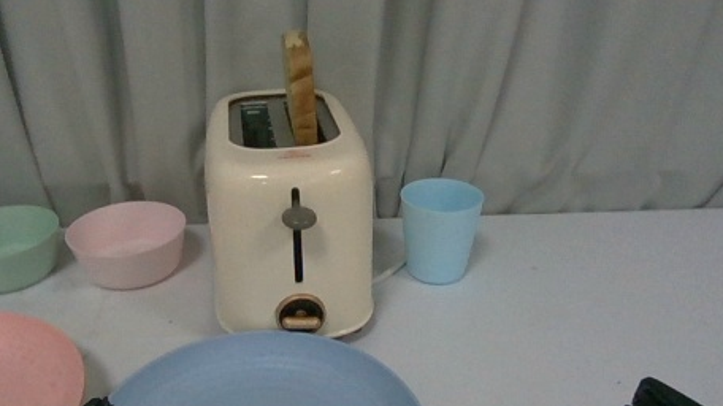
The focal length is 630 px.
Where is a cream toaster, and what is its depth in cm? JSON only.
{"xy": [289, 208], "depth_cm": 45.9}
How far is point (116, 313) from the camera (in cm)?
59.2
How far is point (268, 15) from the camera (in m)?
0.60
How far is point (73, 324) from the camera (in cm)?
58.0
